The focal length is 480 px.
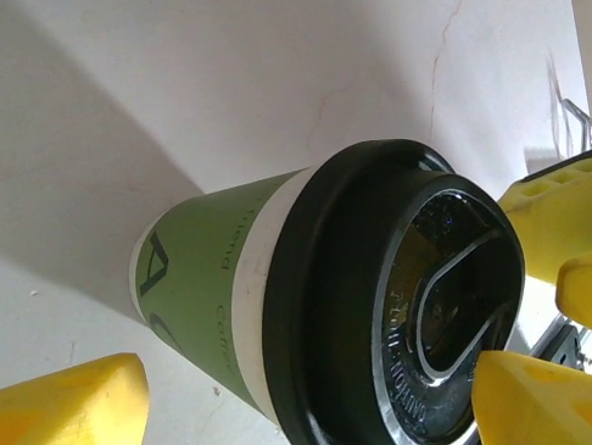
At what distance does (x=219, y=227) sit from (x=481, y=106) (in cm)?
31.0

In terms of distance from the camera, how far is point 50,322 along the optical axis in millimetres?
178

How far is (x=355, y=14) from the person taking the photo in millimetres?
281

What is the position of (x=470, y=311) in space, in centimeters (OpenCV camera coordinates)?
(4.9, 2.5, 13.4)

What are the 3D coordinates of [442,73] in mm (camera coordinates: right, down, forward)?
(107, -108, 341)

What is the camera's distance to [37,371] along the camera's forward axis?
17.5cm

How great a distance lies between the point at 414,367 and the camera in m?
0.11

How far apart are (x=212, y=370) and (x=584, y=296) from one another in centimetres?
10.1

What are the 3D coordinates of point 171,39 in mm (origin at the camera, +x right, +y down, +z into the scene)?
(-54, -80, 205)

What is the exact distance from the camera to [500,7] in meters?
0.40

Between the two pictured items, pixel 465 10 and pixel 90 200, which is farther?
pixel 465 10

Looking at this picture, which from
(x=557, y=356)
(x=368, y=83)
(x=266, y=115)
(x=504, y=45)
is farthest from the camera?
(x=557, y=356)

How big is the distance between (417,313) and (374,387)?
0.066ft

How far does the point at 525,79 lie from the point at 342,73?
0.801 feet

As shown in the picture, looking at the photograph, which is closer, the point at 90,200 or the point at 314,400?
the point at 314,400

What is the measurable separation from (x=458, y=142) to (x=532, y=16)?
191 mm

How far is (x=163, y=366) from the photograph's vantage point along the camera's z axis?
20.6 centimetres

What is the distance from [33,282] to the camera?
0.570 ft

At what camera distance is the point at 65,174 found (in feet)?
0.59

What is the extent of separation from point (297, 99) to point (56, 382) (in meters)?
0.20

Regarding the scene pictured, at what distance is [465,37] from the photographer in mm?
362

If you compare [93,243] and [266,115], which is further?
[266,115]

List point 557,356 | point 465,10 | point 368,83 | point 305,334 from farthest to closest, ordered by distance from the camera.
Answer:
point 557,356 → point 465,10 → point 368,83 → point 305,334
